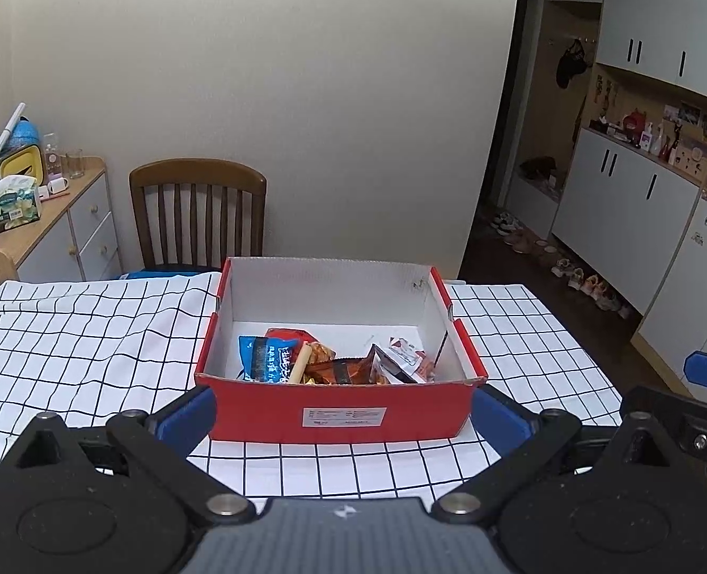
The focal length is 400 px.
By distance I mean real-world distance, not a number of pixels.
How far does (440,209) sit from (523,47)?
2.171m

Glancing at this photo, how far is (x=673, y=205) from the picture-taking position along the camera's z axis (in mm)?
1530

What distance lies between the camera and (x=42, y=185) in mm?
825

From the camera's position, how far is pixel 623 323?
6.609 ft

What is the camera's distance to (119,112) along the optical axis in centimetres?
95.0

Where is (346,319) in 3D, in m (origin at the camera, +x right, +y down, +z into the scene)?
(-0.011, 0.047, 0.570)

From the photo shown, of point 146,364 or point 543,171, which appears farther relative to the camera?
point 543,171

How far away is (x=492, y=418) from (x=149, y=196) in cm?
125.4

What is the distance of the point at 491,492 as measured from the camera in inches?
2.46

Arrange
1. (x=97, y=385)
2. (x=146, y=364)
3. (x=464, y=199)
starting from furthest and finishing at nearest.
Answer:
(x=464, y=199), (x=146, y=364), (x=97, y=385)

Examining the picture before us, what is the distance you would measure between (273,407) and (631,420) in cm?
32.1

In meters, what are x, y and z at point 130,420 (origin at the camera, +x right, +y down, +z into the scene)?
(-0.056, 0.033, 0.084)

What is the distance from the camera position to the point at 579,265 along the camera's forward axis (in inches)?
92.52

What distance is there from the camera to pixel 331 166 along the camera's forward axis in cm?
121.9

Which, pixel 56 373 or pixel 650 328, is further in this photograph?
pixel 650 328

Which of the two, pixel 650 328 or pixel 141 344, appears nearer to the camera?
pixel 141 344

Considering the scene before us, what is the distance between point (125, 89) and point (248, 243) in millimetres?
632

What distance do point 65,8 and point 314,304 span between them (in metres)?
1.167

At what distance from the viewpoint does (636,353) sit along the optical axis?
5.890ft

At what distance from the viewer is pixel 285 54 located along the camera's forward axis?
984mm

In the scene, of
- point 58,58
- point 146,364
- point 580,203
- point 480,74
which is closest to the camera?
point 146,364

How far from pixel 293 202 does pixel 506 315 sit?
0.832 meters

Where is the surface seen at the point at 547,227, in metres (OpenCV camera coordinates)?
(1.403, -0.432, 2.599)
